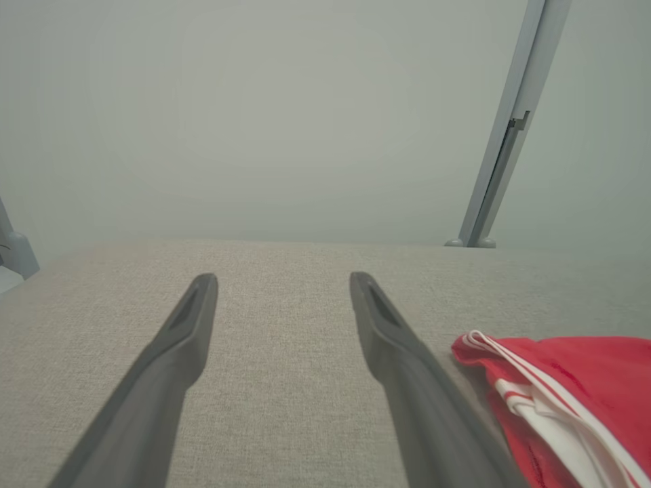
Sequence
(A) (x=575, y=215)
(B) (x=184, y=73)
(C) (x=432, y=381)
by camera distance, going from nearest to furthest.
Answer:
(C) (x=432, y=381), (B) (x=184, y=73), (A) (x=575, y=215)

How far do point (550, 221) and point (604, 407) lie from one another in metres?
0.690

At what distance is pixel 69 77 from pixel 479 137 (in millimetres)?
753

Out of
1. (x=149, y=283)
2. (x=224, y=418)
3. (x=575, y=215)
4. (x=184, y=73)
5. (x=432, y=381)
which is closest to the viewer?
(x=432, y=381)

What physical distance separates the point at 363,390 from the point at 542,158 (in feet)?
2.250

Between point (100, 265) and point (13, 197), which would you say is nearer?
point (100, 265)

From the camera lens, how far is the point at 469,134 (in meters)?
0.666

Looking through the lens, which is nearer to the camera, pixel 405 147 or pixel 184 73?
pixel 184 73

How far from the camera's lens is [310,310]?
29.8cm

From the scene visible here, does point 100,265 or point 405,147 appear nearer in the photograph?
point 100,265

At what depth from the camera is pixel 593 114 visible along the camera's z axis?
2.201ft

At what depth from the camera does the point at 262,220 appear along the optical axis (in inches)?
27.30

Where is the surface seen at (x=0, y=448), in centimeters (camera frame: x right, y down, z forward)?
(-19.2, 12.2, 16.3)

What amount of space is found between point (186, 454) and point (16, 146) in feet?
2.317

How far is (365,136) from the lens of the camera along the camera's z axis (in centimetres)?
64.3

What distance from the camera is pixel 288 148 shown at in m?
0.635

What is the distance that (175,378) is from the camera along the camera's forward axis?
67mm

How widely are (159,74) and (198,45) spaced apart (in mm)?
84

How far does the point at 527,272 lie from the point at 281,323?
28.8cm

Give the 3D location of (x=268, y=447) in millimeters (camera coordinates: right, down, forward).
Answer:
(-33, 119, 184)

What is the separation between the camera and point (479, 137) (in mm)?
671

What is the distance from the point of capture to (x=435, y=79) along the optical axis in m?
0.614

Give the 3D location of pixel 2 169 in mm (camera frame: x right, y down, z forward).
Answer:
(-631, -150, 574)
